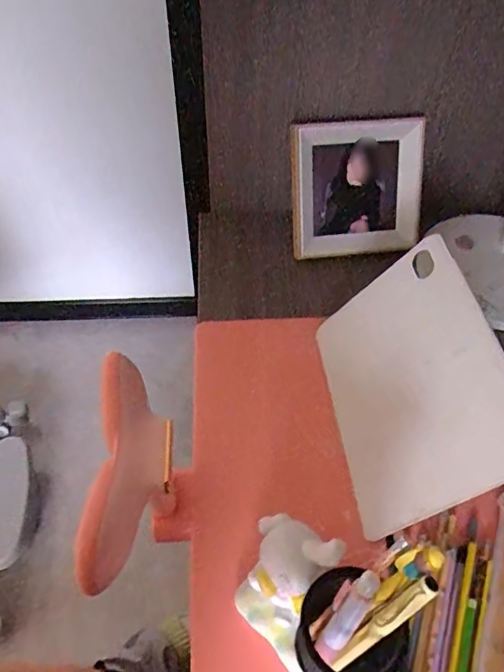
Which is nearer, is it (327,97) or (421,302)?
(421,302)

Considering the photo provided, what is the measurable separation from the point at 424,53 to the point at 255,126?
0.234 metres

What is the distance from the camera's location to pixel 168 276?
155.6 cm

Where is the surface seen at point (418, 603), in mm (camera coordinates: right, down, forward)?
(109, 175, 343)

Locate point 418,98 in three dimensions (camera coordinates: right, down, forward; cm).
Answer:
(22.7, -32.4, 71.3)

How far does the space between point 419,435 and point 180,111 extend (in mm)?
551

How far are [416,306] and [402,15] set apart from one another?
360mm

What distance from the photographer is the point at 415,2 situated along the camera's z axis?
62.1 cm

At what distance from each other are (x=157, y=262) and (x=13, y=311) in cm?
49.0

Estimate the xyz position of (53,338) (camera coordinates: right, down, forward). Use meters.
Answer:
(-0.608, 0.008, 1.603)

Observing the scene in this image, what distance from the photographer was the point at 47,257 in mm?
1439

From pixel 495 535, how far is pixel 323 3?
0.587 metres

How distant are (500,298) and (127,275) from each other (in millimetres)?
1097

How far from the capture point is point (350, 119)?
28.24 inches

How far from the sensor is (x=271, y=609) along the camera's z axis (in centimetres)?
44.0

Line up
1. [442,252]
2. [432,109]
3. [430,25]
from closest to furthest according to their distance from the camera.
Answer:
[442,252] → [430,25] → [432,109]

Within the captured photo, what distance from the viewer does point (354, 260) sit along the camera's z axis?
76.1 centimetres

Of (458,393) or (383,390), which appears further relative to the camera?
(383,390)

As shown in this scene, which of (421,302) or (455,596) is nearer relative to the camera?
(455,596)

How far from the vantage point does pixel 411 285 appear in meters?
0.567

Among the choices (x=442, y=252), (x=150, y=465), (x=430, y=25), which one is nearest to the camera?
(x=150, y=465)

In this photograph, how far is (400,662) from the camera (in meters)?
0.421

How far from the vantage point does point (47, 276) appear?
1.514 meters
